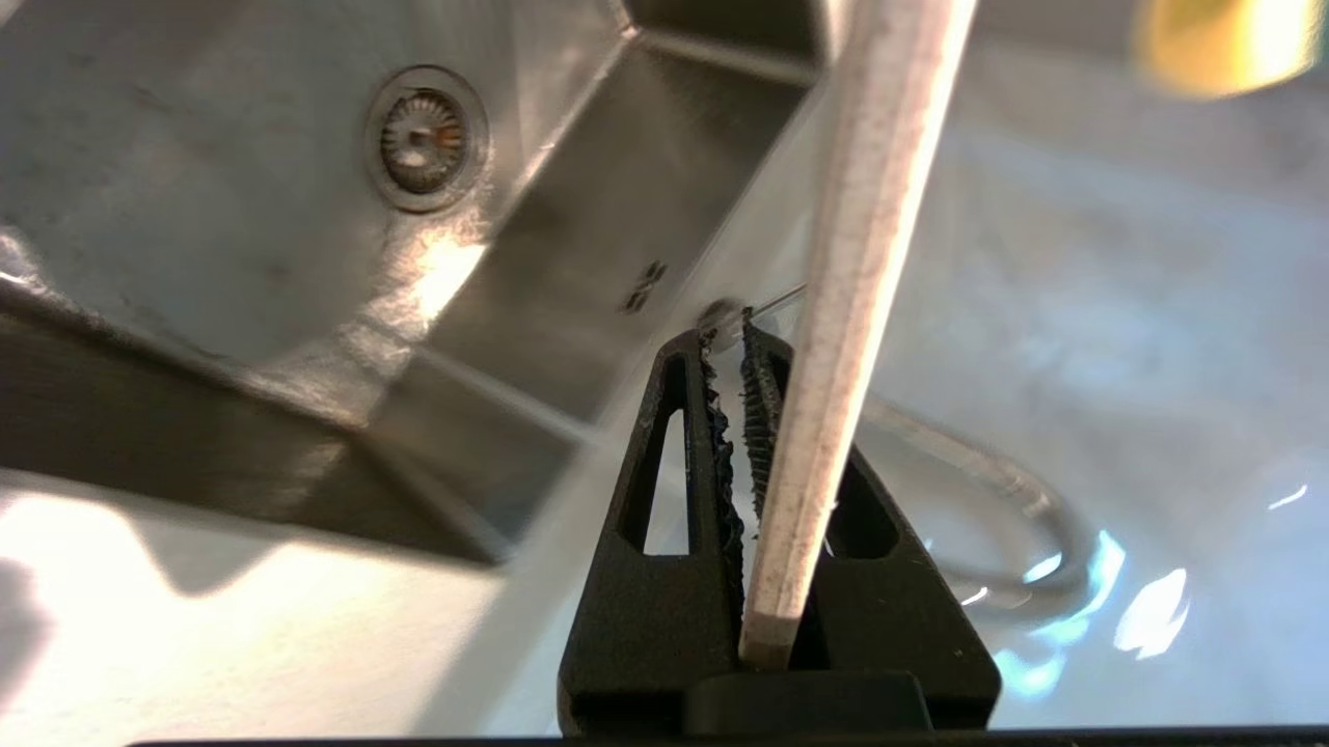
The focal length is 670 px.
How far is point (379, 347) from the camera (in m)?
0.581
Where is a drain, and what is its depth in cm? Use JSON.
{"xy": [427, 133], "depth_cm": 53.7}
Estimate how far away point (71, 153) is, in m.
0.368
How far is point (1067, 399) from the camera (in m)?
0.537
